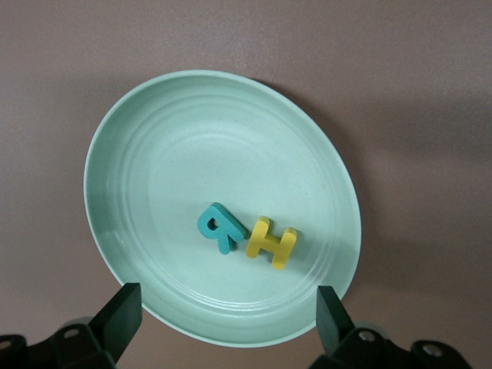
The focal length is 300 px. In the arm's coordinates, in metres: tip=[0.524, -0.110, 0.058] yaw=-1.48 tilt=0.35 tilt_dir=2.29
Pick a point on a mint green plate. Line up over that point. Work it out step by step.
Mint green plate: pixel (192, 140)
Where the gripper would land: (254, 255)
Offset right in the picture ≈ -0.046 m
Offset up in the picture ≈ 0.079 m
Picture right, in the arm's axes = (cos(yaw), sin(yaw)) = (cos(-1.48), sin(-1.48)) = (0.091, -0.996)
Picture up, in the arm's axes = (-sin(yaw), cos(yaw)) = (0.996, 0.091)
Move = offset right × picture right + offset up × picture up = -0.046 × (0.091, -0.996) + 0.079 × (0.996, 0.091) = (0.074, 0.053) m
New position = tip + move = (0.524, -0.110) + (0.074, 0.053) = (0.598, -0.057) m
Length of the move = √(0.074² + 0.053²) = 0.091 m
Lined up before moving (within 0.02 m)? 0.091 ≥ 0.02, so no
